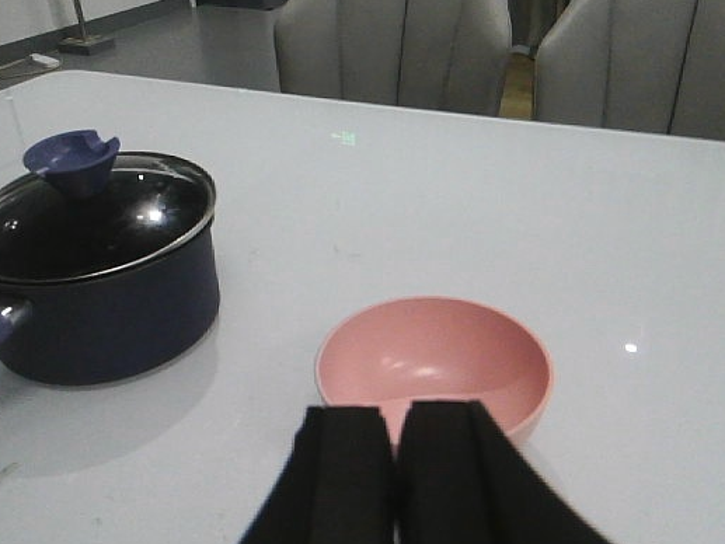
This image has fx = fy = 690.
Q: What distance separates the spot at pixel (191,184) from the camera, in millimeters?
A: Estimated at 527 millimeters.
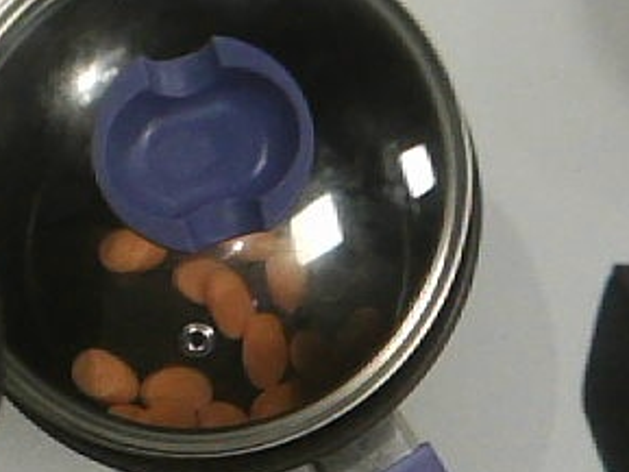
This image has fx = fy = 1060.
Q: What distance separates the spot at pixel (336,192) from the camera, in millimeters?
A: Estimated at 330 millimeters.
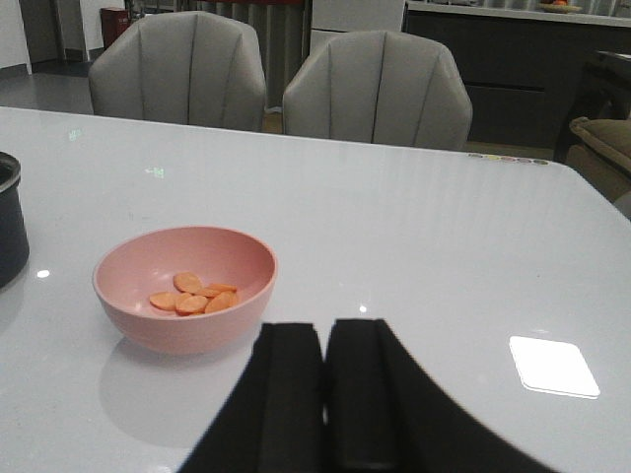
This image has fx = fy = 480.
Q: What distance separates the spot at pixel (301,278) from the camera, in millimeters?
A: Estimated at 471 millimeters.
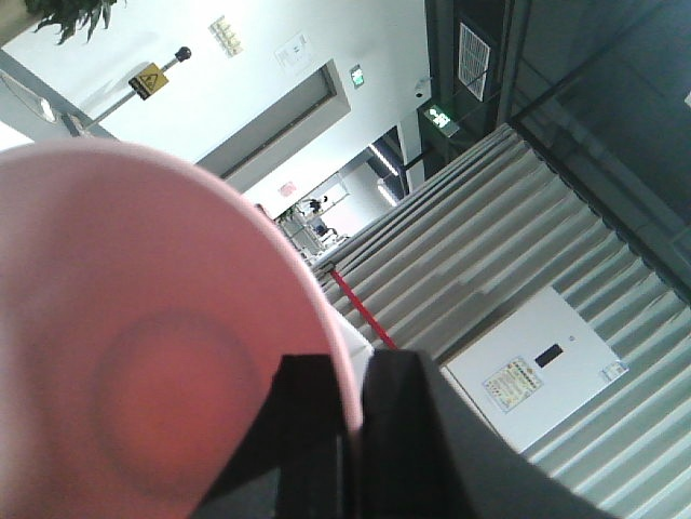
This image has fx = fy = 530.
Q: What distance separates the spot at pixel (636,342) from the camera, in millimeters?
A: Estimated at 3379 millimeters.
